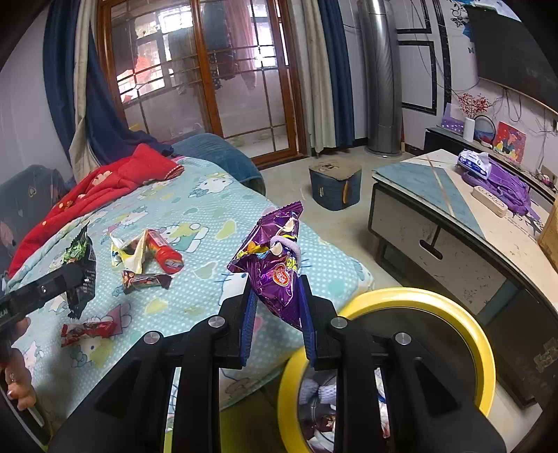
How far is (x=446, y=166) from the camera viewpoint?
71.8cm

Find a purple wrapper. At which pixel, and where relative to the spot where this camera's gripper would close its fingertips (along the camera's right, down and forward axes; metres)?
(276, 258), offset (-0.002, -0.021, -0.014)

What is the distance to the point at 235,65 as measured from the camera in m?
1.473

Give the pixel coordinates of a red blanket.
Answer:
[115,181]

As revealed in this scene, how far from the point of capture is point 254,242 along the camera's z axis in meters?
0.128

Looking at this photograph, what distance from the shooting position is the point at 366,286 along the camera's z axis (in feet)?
0.817

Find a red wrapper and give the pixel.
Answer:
(87, 329)

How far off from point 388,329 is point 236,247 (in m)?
0.238

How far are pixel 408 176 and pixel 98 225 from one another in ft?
3.243

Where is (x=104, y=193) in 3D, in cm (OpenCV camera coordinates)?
(-51.5, -10.5, 48.1)

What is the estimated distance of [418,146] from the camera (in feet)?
6.003

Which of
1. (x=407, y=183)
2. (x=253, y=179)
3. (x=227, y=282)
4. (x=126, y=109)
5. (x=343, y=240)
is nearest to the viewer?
(x=227, y=282)

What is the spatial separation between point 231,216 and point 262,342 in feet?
0.661

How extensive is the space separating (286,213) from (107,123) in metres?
1.651

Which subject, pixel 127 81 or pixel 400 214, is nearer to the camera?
pixel 400 214

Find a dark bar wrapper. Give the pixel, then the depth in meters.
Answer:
(145, 281), 0.224 meters

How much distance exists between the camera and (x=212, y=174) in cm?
50.4

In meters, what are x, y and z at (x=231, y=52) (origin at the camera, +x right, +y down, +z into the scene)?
(-0.399, -1.554, 1.382)

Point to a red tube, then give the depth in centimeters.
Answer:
(164, 251), 24.0 centimeters

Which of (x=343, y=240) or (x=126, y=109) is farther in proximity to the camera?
(x=126, y=109)

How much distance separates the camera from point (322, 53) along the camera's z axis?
1373mm

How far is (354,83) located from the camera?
68.49 inches

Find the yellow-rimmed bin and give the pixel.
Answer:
[453, 314]
